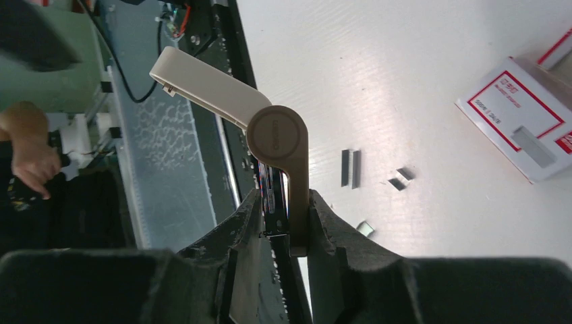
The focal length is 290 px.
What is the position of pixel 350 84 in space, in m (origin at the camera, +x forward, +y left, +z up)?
(0.262, -0.056, 0.071)

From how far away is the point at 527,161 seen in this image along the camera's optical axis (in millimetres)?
171

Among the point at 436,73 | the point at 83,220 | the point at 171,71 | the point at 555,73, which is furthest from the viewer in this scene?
the point at 83,220

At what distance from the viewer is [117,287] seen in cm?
3.1

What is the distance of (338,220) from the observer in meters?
0.102

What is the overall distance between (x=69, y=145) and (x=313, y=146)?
2.995 feet

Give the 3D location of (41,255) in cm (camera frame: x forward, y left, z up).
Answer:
(3.4, 2.9, -1.1)

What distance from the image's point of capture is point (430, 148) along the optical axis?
0.221m

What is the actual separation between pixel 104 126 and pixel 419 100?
2.804 ft

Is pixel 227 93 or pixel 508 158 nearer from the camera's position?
pixel 227 93

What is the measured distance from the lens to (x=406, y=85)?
0.745ft

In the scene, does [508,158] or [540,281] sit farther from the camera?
[508,158]

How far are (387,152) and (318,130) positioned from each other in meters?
0.077

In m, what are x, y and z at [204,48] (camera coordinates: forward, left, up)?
(0.408, 0.120, 0.160)

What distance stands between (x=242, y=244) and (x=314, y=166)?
228 millimetres

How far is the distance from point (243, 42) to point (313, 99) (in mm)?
136

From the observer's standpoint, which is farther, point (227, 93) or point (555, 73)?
point (555, 73)

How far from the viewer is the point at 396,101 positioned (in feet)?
0.768

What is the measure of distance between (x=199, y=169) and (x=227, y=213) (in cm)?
9.4

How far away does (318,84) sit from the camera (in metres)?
0.288

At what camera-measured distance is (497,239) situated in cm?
19.7

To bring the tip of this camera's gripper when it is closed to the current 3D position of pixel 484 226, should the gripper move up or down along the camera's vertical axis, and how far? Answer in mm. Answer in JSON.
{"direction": "down", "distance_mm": 28}

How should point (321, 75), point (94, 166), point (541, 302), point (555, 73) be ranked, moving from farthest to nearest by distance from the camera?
1. point (94, 166)
2. point (321, 75)
3. point (555, 73)
4. point (541, 302)

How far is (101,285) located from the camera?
1.24 inches

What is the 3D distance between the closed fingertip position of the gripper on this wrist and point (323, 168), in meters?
0.152

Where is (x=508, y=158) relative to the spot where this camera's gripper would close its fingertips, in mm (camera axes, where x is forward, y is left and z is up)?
(28, -138, 19)

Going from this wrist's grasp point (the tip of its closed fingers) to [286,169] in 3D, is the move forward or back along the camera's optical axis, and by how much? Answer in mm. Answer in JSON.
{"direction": "back", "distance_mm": 27}
